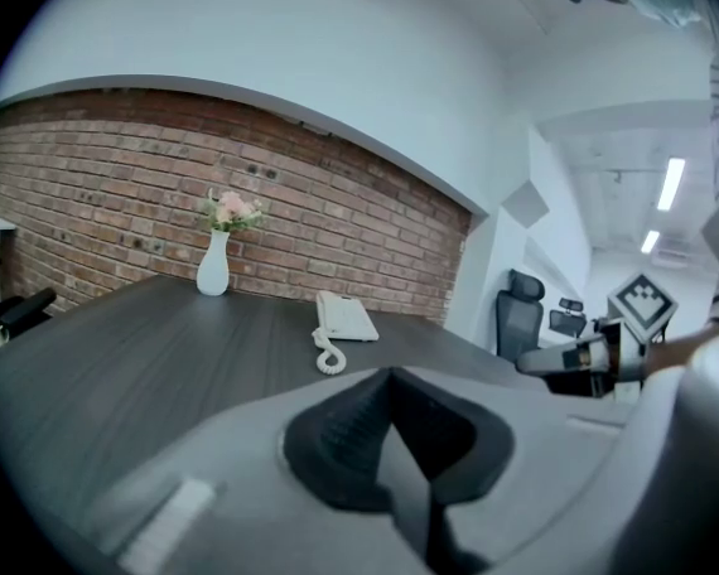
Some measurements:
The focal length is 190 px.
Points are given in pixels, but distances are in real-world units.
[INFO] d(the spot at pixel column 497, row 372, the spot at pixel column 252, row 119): 51.0 inches
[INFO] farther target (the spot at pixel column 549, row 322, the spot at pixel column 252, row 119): the spot at pixel column 549, row 322
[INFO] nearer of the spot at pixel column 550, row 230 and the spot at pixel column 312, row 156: the spot at pixel column 312, row 156
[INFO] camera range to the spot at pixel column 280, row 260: 29.3 inches
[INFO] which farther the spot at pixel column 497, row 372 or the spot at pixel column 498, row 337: the spot at pixel column 498, row 337
